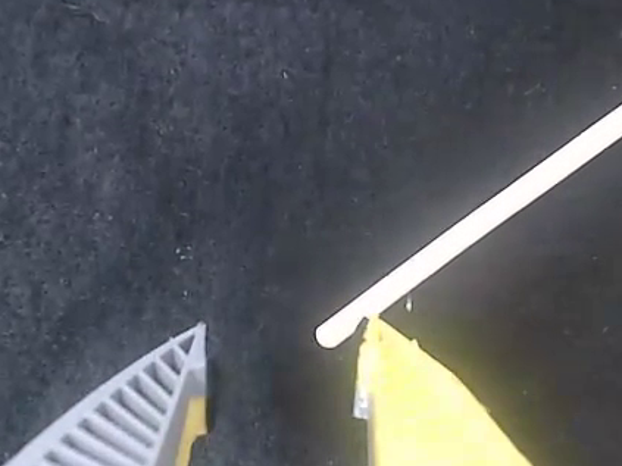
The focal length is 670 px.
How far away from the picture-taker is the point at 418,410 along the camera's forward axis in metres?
0.10

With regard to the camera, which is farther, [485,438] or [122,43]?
[122,43]

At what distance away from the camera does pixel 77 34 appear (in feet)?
0.47

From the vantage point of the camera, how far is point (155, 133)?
14.6 cm

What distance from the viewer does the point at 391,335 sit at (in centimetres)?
12.7

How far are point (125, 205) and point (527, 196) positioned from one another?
3.51 inches

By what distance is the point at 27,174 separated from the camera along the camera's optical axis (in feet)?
0.47

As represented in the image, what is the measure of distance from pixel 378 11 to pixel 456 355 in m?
0.08

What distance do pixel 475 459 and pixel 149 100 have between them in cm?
9.9

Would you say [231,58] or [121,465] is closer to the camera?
[121,465]

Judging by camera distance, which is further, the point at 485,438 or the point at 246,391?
the point at 246,391

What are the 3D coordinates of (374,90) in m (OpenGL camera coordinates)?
(0.014, 0.032, -0.150)

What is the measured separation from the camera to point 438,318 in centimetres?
15.1

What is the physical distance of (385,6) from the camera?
0.15 metres

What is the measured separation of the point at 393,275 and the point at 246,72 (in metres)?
0.06

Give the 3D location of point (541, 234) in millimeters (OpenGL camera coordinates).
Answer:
(52, 0, -152)

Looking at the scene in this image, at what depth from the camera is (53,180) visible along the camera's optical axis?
14.4 centimetres

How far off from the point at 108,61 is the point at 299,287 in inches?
2.55

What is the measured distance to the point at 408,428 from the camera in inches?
3.95

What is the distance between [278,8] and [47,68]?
0.05 metres

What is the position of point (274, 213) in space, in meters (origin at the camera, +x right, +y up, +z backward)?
(-0.008, 0.004, -0.148)
